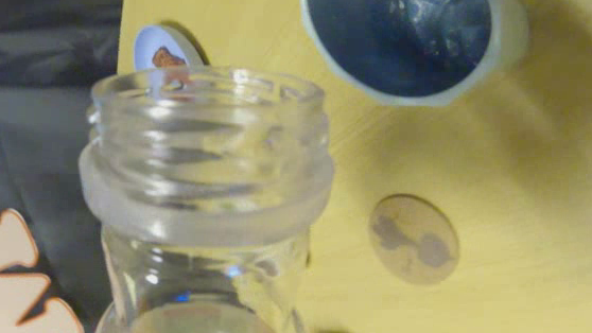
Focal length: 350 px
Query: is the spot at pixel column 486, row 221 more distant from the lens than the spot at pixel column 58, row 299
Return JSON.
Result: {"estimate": false}
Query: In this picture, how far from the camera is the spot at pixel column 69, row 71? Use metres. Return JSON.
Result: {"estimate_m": 0.720}
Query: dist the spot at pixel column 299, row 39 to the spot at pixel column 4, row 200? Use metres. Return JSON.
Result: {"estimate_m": 0.721}
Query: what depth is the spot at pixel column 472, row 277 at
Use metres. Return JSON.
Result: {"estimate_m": 0.228}
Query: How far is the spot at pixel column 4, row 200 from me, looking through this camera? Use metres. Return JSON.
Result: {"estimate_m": 0.560}
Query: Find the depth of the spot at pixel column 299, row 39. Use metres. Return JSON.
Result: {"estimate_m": 0.269}
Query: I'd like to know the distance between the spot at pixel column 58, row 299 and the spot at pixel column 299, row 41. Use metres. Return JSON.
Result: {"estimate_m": 0.709}
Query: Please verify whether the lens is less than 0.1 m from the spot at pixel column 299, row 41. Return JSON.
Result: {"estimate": false}
